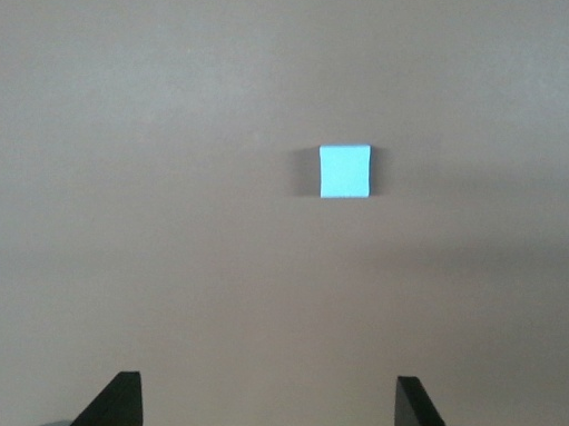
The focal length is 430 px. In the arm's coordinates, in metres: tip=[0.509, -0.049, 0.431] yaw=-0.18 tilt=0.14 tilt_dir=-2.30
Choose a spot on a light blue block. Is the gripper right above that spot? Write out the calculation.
Light blue block: at (343, 162)
Spot straight below the gripper: (312, 215)
Offset right in the picture ≈ 0.040 m
Offset up in the picture ≈ 0.072 m
Picture right, in the arm's axes = (cos(yaw), sin(yaw)) = (cos(-0.18), sin(-0.18)) = (0.984, -0.179)
Picture up, in the arm's axes = (-sin(yaw), cos(yaw)) = (0.179, 0.984)
Move = offset right × picture right + offset up × picture up = 0.040 × (0.984, -0.179) + 0.072 × (0.179, 0.984) = (0.052, 0.064) m
New position = tip + move = (0.509, -0.049) + (0.052, 0.064) = (0.561, 0.015) m
Length of the move = √(0.052² + 0.064²) = 0.082 m
Lined up (within 0.02 m)? 0.082 ≥ 0.02, so no
